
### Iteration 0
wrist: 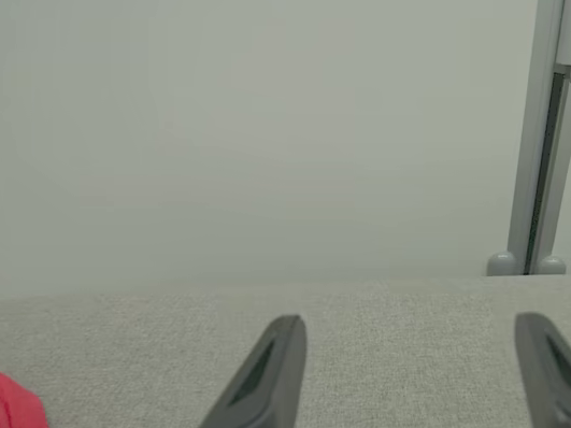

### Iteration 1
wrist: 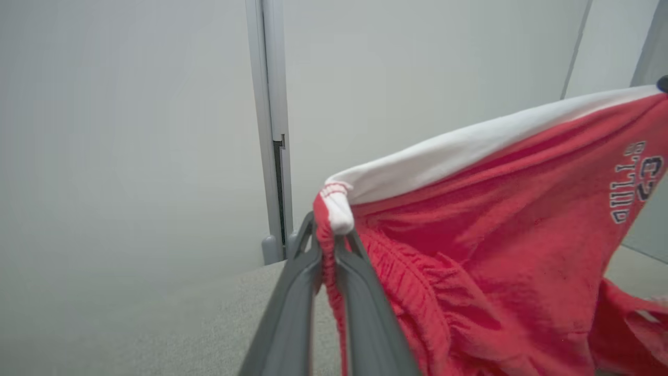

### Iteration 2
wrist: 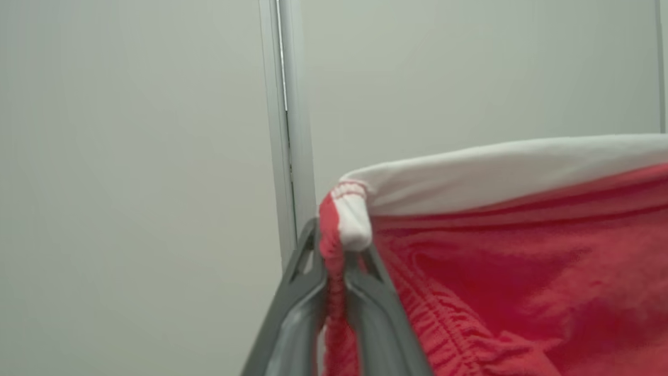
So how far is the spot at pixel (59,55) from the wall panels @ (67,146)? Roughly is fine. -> Around 12 cm
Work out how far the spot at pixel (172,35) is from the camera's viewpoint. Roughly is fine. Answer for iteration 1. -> Around 43 cm
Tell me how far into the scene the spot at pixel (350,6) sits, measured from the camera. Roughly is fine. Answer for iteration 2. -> Around 63 cm
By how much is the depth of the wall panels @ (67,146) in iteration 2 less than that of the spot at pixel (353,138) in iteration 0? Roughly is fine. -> 19 cm
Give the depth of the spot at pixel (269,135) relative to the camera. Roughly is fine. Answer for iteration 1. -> Around 58 cm
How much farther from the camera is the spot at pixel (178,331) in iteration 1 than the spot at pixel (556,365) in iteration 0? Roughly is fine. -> 18 cm
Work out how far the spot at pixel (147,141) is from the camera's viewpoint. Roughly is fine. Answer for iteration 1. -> Around 48 cm
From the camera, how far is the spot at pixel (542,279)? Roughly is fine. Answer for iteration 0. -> Around 38 cm
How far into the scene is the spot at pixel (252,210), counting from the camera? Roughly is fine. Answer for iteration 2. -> Around 58 cm
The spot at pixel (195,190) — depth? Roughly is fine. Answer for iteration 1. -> Around 55 cm
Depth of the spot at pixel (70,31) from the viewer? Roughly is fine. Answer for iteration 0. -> Around 67 cm
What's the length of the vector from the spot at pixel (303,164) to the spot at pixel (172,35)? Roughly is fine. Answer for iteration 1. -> Around 35 cm
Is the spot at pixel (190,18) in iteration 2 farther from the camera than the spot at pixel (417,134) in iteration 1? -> No
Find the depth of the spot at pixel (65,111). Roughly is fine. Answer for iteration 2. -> Around 48 cm
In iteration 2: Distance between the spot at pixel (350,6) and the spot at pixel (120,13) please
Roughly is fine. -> Around 37 cm
